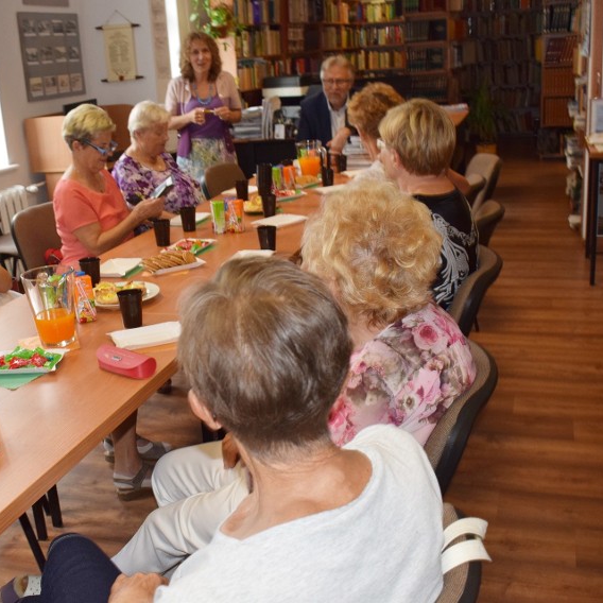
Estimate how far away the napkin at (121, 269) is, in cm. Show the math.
Opposite edges: (100, 267), (142, 267)
True span ≈ 14.1 cm
Span in the image = 142 − 100 = 42 px
Focal length ≈ 820 px
Distance = focal length × true span / span in the image = 820 × 14.1 / 42 = 275.3 cm
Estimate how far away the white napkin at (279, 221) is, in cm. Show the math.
Opposite edges: (257, 227), (304, 215)
True span ≈ 19.6 cm
Span in the image = √((304 − 257)² + (227 − 215)²) = 49 px
Distance = focal length × true span / span in the image = 820 × 19.6 / 49 = 328.0 cm
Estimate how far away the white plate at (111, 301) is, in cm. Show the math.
Opposite edges: (94, 295), (159, 293)
True span ≈ 19.5 cm
Span in the image = √((159 − 94)² + (295 − 293)²) = 65 px
Distance = focal length × true span / span in the image = 820 × 19.5 / 65 = 246.0 cm
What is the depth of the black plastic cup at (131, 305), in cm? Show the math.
Opposite edges: (129, 288), (135, 328)
True span ≈ 10.6 cm
Span in the image = √((135 − 129)² + (328 − 288)²) = 40 px
Distance = focal length × true span / span in the image = 820 × 10.6 / 40 = 217.3 cm
